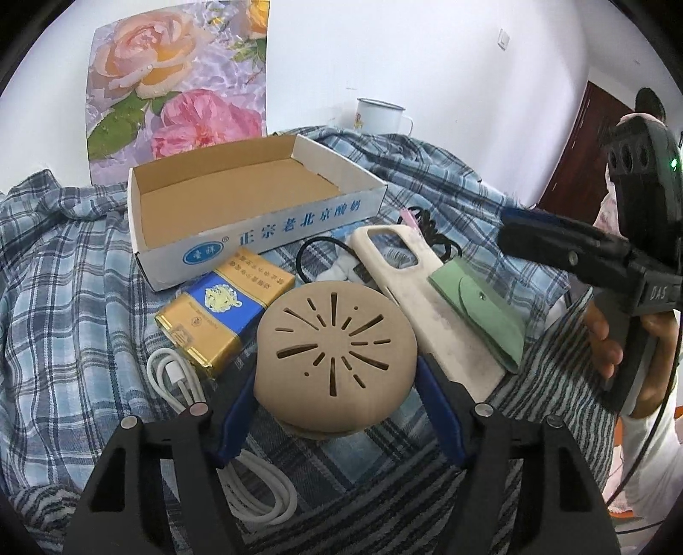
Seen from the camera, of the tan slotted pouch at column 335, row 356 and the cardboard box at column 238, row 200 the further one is the cardboard box.
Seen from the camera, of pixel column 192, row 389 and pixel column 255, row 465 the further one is pixel column 192, row 389.
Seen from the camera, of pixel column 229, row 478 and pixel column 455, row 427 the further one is pixel column 229, row 478.
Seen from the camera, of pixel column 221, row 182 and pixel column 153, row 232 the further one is pixel column 221, row 182.
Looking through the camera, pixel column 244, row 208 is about 0.248 metres away.
